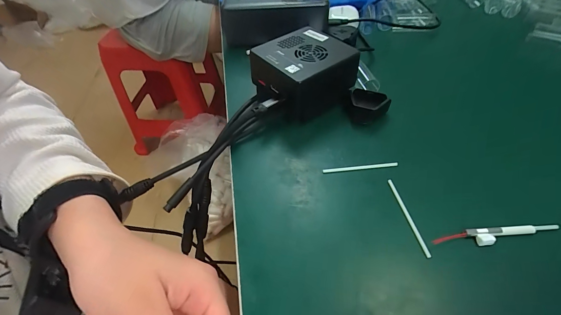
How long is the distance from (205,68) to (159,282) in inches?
46.89

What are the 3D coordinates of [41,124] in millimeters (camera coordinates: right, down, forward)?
(-197, -27, 227)

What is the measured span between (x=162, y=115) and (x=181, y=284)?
1404 mm

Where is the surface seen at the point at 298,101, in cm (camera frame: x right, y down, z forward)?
(1.6, -4.9, 24.2)

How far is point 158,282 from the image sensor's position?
0.149 m

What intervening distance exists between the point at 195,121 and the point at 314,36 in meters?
0.760

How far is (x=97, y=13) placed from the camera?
0.774 m

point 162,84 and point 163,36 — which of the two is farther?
point 162,84

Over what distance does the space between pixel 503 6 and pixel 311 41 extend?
348 mm

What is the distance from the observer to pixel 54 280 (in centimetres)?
18.2

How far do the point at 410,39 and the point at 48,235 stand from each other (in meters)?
0.453

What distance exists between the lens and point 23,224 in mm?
176

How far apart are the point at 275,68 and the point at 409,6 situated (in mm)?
318

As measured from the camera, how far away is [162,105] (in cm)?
138.7

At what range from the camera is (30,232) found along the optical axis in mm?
176

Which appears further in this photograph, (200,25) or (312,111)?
(200,25)

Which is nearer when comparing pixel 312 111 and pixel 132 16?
pixel 312 111

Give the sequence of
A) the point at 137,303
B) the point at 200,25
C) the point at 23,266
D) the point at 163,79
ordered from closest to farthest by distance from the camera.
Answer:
the point at 137,303 → the point at 23,266 → the point at 200,25 → the point at 163,79

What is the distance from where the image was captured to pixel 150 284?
146 mm

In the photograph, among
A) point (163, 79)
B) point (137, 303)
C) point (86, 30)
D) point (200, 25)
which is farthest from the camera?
point (86, 30)

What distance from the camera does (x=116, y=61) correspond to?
91.9cm

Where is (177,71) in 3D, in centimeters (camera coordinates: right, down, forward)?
(-35.2, -29.4, 94.2)

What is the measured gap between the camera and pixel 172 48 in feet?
2.687
